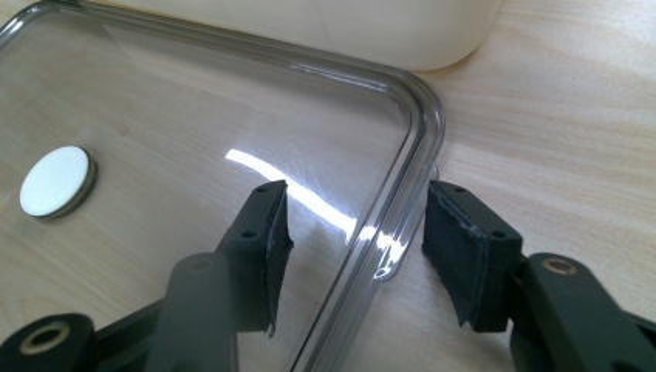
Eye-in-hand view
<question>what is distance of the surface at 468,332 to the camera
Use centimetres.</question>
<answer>About 9.8 cm from the camera.</answer>
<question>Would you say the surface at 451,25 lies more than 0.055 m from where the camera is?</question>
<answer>yes</answer>
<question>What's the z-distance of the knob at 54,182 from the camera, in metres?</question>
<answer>The knob at 54,182 sits about 0.152 m away.</answer>
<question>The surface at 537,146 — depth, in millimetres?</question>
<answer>The surface at 537,146 sits about 117 mm away.</answer>
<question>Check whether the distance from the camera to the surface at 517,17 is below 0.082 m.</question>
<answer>no</answer>
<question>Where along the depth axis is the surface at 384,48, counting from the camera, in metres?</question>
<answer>Somewhere near 0.132 m.</answer>
